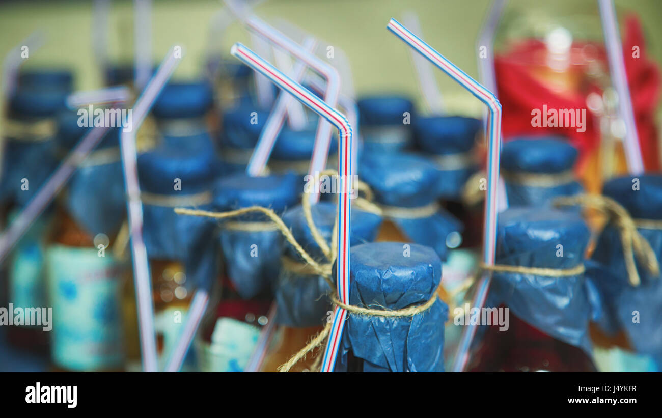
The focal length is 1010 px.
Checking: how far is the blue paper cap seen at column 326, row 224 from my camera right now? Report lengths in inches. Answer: 20.0 in or so.
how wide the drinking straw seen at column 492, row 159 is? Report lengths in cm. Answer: About 0.5 cm.
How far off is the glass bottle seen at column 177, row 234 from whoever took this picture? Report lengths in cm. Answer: Approximately 59.7 cm.
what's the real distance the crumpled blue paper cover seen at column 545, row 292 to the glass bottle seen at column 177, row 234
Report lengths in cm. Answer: Somewhere around 22.0 cm.
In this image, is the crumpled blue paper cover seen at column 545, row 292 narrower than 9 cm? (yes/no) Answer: yes
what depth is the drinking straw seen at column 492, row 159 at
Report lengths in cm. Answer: Approximately 49.4 cm.
